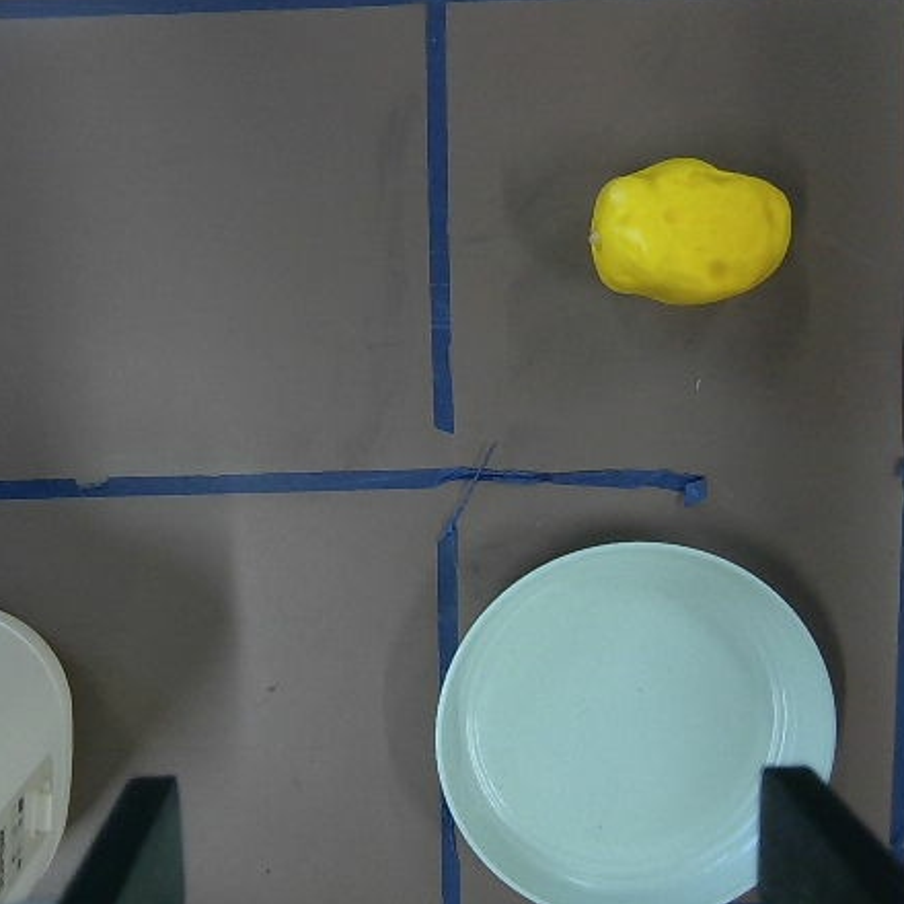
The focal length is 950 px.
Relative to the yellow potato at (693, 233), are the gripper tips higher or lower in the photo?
Lower
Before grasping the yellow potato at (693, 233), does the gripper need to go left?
No
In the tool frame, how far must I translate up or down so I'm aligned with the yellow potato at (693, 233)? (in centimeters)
Up: 12.9 cm
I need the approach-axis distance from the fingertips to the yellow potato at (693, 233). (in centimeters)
27.2 cm
